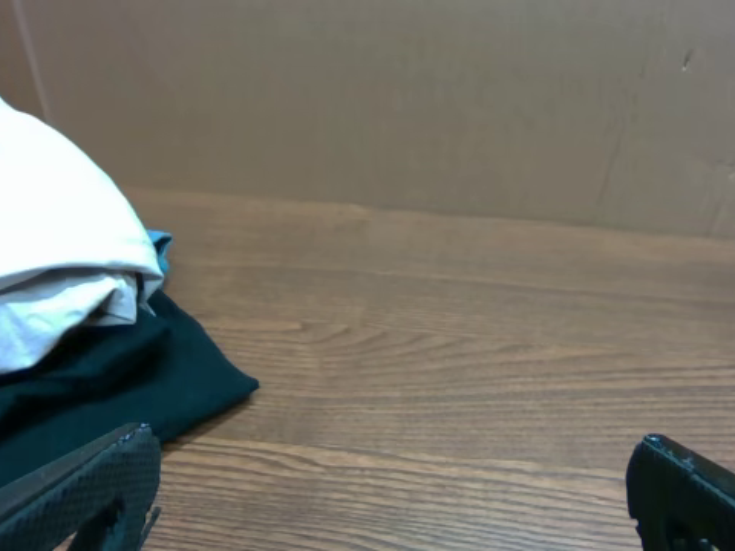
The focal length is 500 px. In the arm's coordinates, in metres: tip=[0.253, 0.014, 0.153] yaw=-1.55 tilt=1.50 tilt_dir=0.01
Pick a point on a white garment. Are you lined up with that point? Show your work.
White garment: at (31, 253)
Going straight down, the gripper lands: below the picture
Error right in the picture ≈ -0.174 m
Error up in the picture ≈ 0.148 m
Picture right, in the arm's axes = (cos(yaw), sin(yaw)) = (cos(-1.55), sin(-1.55)) = (0.021, -1.000)
Picture up, in the arm's axes = (-sin(yaw), cos(yaw)) = (1.000, 0.021)
Move = error right · picture right + error up · picture up = -0.174 · (0.021, -1.000) + 0.148 · (1.000, 0.021) = (0.144, 0.177) m
Target = tip + move = (0.253, 0.014) + (0.144, 0.177) = (0.397, 0.191) m
Length of the move = √(0.144² + 0.177²) = 0.228 m
Lined up (within 0.02 m)? 0.228 ≥ 0.02, so no
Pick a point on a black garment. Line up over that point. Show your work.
Black garment: at (146, 372)
Going straight down, the gripper lands: below the picture
Error right in the picture ≈ -0.137 m
Error up in the picture ≈ 0.158 m
Picture right, in the arm's axes = (cos(yaw), sin(yaw)) = (cos(-1.55), sin(-1.55)) = (0.021, -1.000)
Picture up, in the arm's axes = (-sin(yaw), cos(yaw)) = (1.000, 0.021)
Move = error right · picture right + error up · picture up = -0.137 · (0.021, -1.000) + 0.158 · (1.000, 0.021) = (0.155, 0.140) m
Target = tip + move = (0.253, 0.014) + (0.155, 0.140) = (0.408, 0.154) m
Length of the move = √(0.155² + 0.140²) = 0.209 m
Lined up before the move (within 0.02 m)? 0.209 ≥ 0.02, so no
